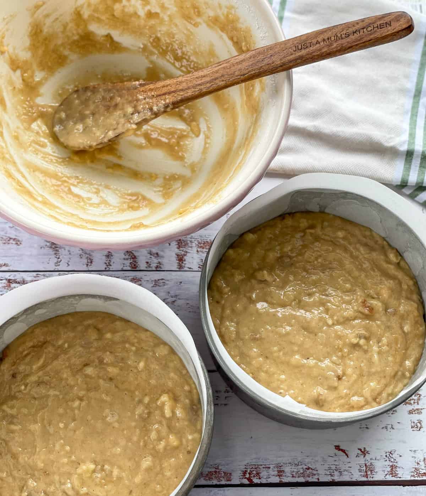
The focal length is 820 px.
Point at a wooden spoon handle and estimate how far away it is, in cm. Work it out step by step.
Pixel: (291, 55)
Opposite edges: (157, 93), (410, 17)
Size in the image = sqrt((410 - 157)^2 + (93 - 17)^2) = 264 px
Physical size ≈ 19.3 cm
Depth = focal length * physical size / size in the image = 820 * 19.3 / 264 = 59.9 cm
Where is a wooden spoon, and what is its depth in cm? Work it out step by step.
Pixel: (164, 96)
Opposite edges: (55, 128), (412, 19)
Size in the image = sqrt((412 - 55)^2 + (128 - 19)^2) = 373 px
Physical size ≈ 29.0 cm
Depth = focal length * physical size / size in the image = 820 * 29.0 / 373 = 63.8 cm
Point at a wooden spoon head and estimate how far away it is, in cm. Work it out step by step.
Pixel: (105, 113)
Opposite edges: (53, 129), (166, 102)
Size in the image = sqrt((166 - 53)^2 + (129 - 102)^2) = 116 px
Physical size ≈ 9.6 cm
Depth = focal length * physical size / size in the image = 820 * 9.6 / 116 = 67.9 cm
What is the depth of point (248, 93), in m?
0.655
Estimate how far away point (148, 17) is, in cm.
69.1
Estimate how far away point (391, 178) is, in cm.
72.4
